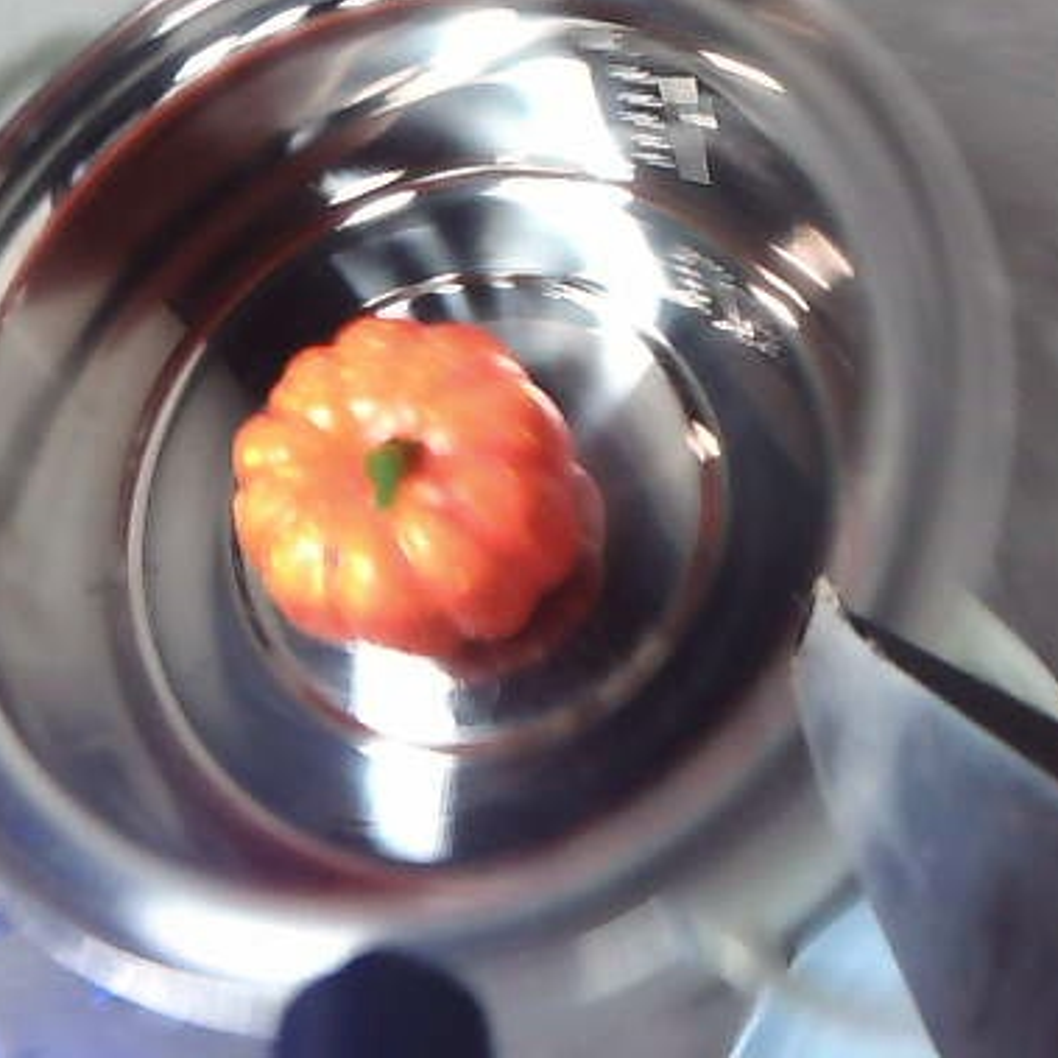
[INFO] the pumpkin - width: 8.4 cm.
